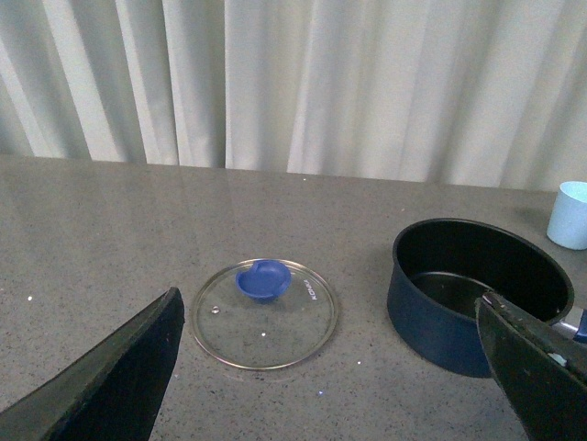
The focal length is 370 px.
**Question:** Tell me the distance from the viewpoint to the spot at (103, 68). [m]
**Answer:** 0.683

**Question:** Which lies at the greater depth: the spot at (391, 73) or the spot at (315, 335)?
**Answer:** spot at (391, 73)

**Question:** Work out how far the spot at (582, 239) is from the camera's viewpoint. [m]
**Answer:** 0.525

